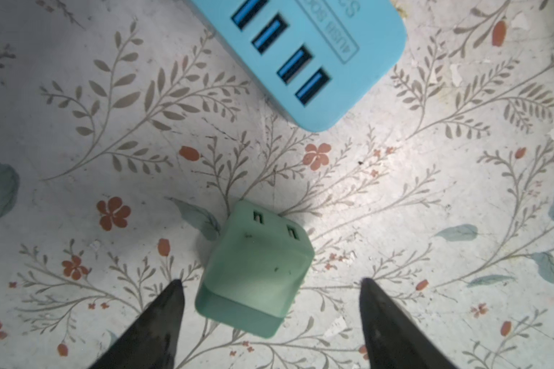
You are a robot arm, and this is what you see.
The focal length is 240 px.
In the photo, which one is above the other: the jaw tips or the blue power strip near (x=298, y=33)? In the photo, the blue power strip near (x=298, y=33) is above the jaw tips.
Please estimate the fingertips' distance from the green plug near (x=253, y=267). From the fingertips, the distance to the green plug near (x=253, y=267) comes to 1.3 cm.
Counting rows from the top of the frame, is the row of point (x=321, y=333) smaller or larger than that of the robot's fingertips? The row number is larger for point (x=321, y=333).
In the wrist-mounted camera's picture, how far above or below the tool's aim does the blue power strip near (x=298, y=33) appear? On the wrist cam picture, the blue power strip near (x=298, y=33) is away from where the fingers aim, vertically, by 8.5 cm up.
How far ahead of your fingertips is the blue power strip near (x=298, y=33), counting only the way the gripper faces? Moving straight along its axis, the tool tip reaches the level of the blue power strip near (x=298, y=33) after 2.8 cm.
